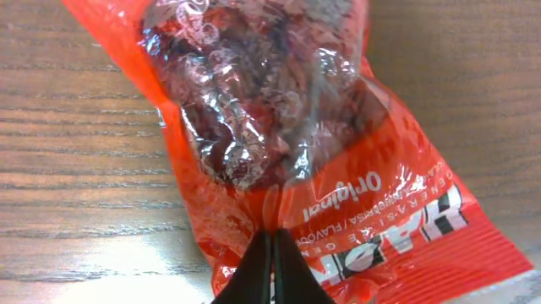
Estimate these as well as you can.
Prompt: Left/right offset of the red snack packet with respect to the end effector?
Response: Right: 1.5 centimeters

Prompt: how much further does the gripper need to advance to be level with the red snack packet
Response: 3.0 centimeters

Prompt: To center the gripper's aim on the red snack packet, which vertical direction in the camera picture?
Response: Up

